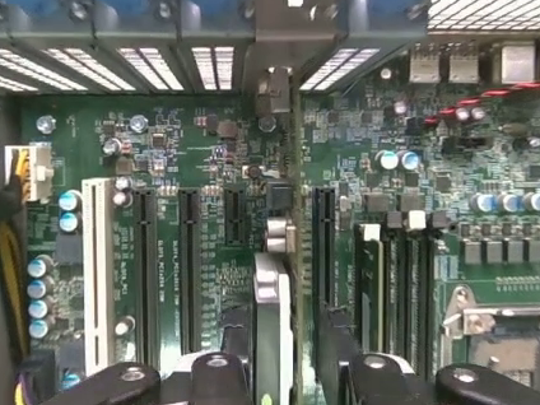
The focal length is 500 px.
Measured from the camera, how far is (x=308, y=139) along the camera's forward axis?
233 mm

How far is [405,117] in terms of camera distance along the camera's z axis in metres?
0.23

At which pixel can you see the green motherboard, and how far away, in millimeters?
(448,181), 238 millimeters

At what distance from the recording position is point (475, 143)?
0.747ft

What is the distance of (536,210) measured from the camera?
0.24m

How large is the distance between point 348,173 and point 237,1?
13.0cm

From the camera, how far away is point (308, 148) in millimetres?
233

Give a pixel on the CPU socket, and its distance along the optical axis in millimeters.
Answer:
(513, 326), 245 millimeters

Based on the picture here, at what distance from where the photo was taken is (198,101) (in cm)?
22.7

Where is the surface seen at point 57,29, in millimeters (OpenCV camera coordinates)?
(-51, -42, 117)

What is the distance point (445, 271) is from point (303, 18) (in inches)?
6.37

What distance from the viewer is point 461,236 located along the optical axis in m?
0.24

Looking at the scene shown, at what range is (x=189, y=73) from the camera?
0.563ft

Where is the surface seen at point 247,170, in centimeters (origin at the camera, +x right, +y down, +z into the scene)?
(-1.0, -1.5, 23.0)

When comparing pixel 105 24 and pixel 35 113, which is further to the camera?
pixel 35 113

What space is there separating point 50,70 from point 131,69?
0.03 m

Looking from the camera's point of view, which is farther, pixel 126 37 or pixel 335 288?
pixel 335 288

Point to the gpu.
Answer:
[275,326]

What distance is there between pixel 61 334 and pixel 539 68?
0.790 ft

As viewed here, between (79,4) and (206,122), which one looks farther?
(206,122)
